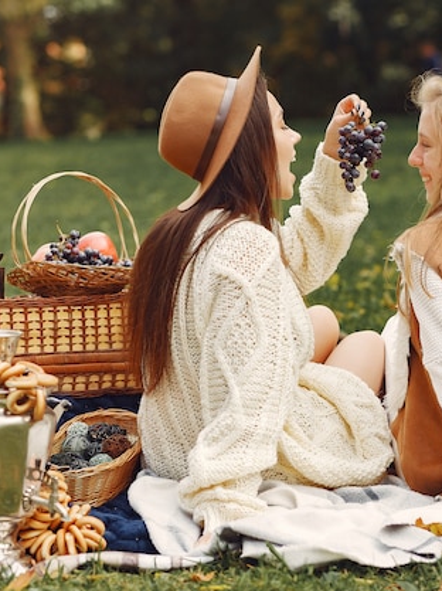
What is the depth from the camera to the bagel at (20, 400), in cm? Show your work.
Edge pixels: (6, 402), (34, 402)
Physical size across the line of sight ≈ 7.1 cm
Size in pixels = 34 - 6 = 28 px
Focal length ≈ 1180 px
Distance = focal length · physical size / size in pixels = 1180 · 7.1 / 28 = 299.2 cm
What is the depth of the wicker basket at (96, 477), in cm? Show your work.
Edge pixels: (97, 410), (97, 507)
Physical size across the line of sight ≈ 29.3 cm
Size in pixels = 507 - 410 = 97 px
Distance = focal length · physical size / size in pixels = 1180 · 29.3 / 97 = 356.4 cm
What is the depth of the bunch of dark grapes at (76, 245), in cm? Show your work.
Edge pixels: (44, 255), (117, 259)
Physical size across the line of sight ≈ 27.0 cm
Size in pixels = √((117 - 44)² + (259 - 255)²) = 73 px
Distance = focal length · physical size / size in pixels = 1180 · 27.0 / 73 = 436.4 cm
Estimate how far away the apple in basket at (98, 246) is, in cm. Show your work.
Edge pixels: (78, 243), (118, 256)
Physical size across the line of sight ≈ 16.0 cm
Size in pixels = √((118 - 78)² + (256 - 243)²) = 42 px
Distance = focal length · physical size / size in pixels = 1180 · 16.0 / 42 = 449.5 cm
